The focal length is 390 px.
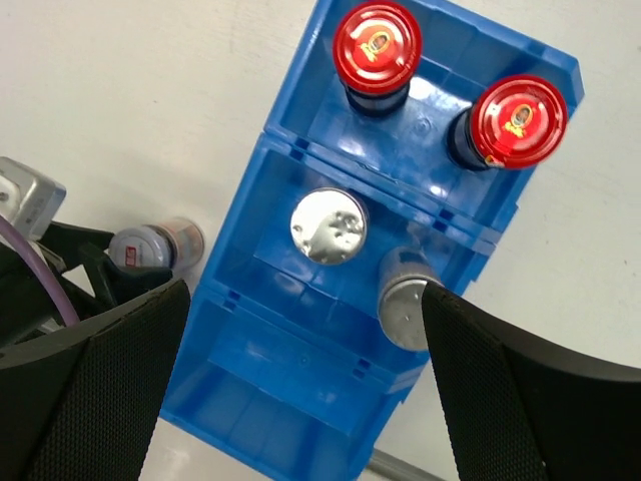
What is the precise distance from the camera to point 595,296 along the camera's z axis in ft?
1.38

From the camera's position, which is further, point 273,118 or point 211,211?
point 211,211

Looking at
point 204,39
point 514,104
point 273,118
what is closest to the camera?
point 514,104

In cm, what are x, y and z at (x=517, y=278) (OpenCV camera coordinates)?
(21.7, 3.5, 43.0)

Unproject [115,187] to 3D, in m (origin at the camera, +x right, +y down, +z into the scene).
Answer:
(-0.257, -0.073, 0.488)

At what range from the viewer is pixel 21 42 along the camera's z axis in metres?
0.48

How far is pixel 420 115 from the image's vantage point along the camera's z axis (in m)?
0.42

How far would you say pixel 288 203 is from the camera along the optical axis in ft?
1.49

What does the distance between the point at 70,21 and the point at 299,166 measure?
331 mm

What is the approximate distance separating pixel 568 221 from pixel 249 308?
1.124ft

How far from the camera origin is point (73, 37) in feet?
1.53

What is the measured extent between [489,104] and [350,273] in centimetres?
23.7

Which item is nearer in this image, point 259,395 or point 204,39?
point 204,39

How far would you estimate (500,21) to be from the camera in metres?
0.39

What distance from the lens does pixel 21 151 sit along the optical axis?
1.645ft

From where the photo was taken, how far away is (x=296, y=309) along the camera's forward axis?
394 millimetres

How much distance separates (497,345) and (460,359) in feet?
0.08
